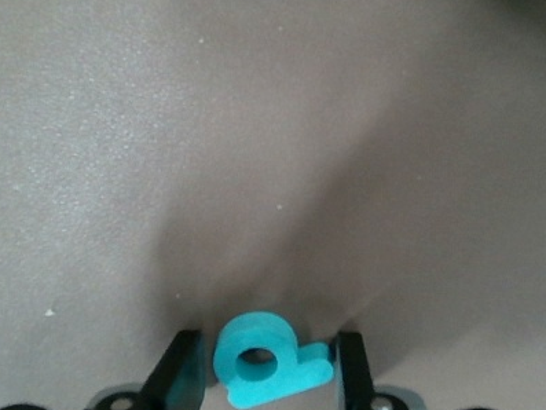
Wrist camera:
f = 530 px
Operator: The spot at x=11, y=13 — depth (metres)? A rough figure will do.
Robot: 0.14m
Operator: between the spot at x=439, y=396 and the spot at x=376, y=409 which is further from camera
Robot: the spot at x=439, y=396
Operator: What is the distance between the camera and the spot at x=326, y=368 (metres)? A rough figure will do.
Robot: 0.15m
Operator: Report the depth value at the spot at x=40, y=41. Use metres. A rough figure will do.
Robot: 0.14m
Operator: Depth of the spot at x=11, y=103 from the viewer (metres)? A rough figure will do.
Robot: 0.14m
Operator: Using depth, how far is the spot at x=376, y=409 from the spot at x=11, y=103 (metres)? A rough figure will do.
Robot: 0.12m
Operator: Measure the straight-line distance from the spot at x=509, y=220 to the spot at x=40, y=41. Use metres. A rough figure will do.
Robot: 0.13m
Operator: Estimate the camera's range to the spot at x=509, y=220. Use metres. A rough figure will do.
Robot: 0.14m
